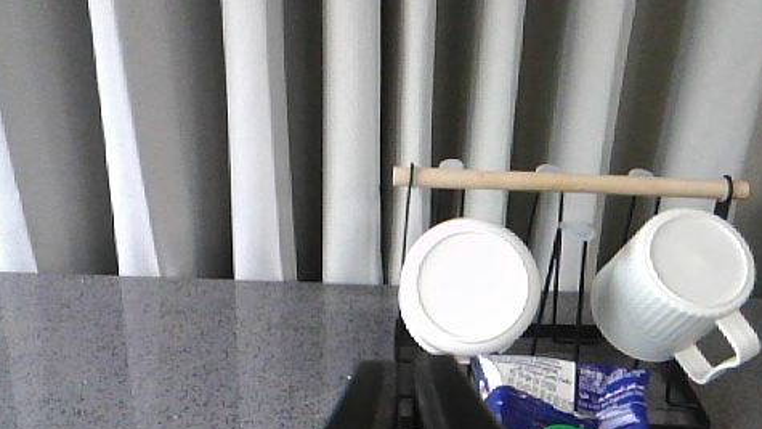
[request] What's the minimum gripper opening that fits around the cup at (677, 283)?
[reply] ~10.0 cm
